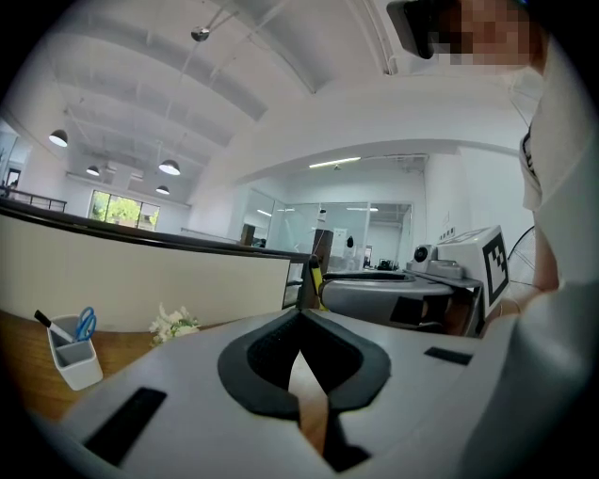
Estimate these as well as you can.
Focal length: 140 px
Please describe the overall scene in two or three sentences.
A wide-angle camera looks past a grey and black gripper into a bright, white-walled office with hanging lamps and glass partitions. On a wooden surface to the left are a white container holding blue-handled scissors and a dark-tipped pen or marker, along with some white flowers. A person in light clothing, whose face is pixelated, is partly visible on the right near a white box bearing a black-and-white square marker.

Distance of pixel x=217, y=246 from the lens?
Around 0.52 metres.

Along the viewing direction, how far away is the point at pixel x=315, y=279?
Looks like 0.11 metres.

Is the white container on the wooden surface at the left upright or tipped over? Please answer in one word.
Upright

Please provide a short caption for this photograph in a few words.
Wide-angle gripper view of a bright office

